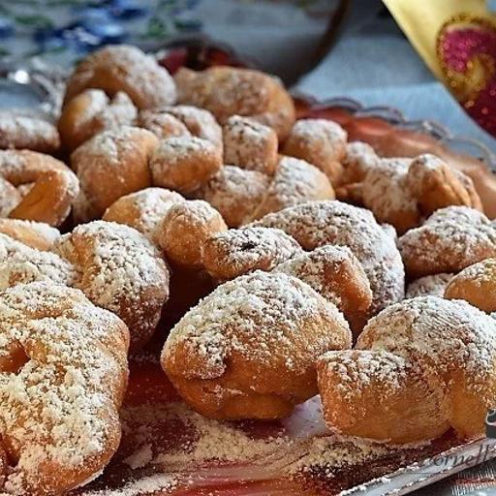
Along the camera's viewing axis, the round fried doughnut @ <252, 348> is 41.5 cm out.
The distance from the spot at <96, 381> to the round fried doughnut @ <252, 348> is 4.4 cm.
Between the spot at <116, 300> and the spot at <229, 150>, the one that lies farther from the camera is the spot at <229, 150>.
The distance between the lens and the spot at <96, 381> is 40.6 cm.
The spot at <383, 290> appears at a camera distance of 46.5 cm.
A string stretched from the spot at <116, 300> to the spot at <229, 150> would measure 12.5 cm.
